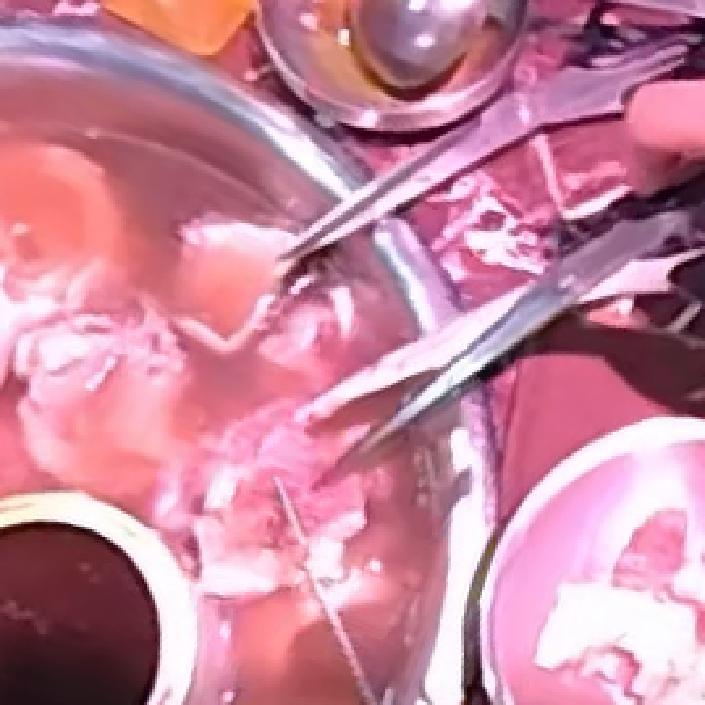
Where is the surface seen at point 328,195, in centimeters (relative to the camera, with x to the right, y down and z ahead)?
(-1.0, -6.8, 66.3)

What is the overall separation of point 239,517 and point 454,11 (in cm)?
22.7

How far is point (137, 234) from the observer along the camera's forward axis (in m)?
0.705

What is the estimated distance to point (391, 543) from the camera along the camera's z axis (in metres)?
0.646

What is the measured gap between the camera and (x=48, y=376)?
67.8 centimetres

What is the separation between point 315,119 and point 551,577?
226mm

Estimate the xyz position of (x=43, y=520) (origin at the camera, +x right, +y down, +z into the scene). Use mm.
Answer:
(-121, 66, 617)

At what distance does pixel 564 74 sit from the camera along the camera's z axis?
657mm

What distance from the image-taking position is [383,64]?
65.5cm

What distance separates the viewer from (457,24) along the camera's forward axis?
2.098 ft

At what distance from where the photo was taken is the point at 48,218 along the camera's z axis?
2.384 ft

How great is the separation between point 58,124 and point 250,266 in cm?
11.5

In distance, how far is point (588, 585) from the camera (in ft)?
1.893

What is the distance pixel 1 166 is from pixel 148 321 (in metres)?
0.116

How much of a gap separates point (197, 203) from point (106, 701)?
0.226 m

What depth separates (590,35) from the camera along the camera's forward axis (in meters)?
0.674

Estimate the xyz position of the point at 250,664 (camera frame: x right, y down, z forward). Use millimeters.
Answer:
(-41, 128, 636)
